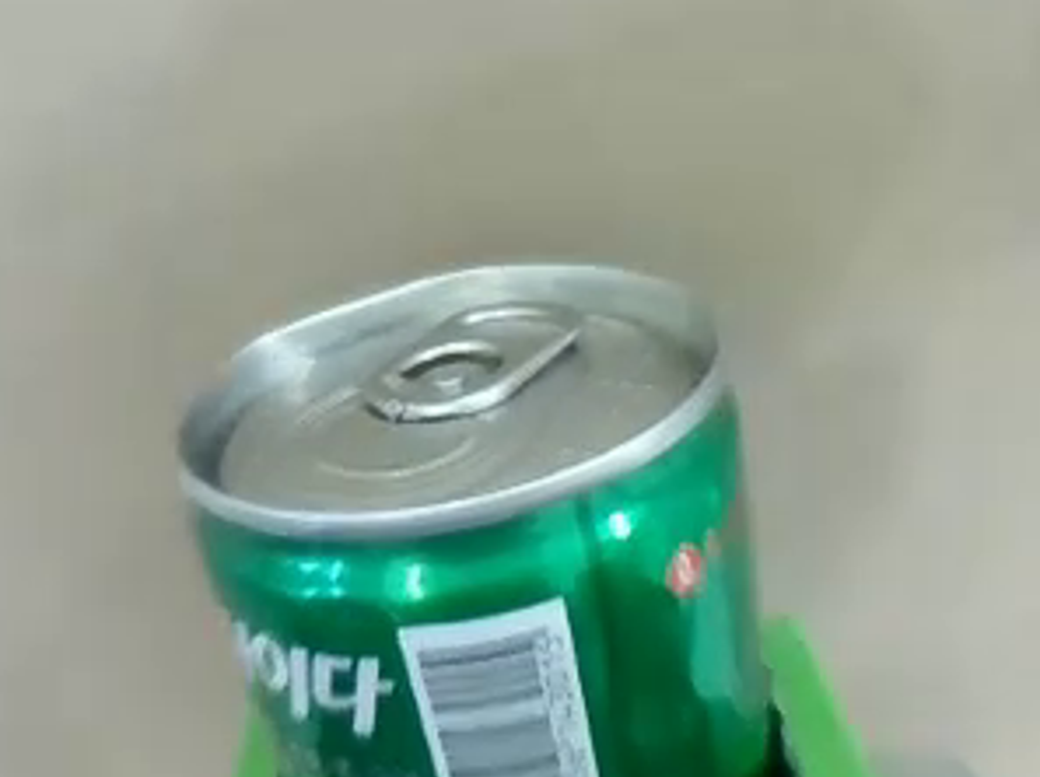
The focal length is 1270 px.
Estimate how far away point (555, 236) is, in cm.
16.7
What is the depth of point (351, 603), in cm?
9.9
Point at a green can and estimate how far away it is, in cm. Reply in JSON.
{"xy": [467, 481], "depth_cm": 9.8}
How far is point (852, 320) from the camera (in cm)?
17.9
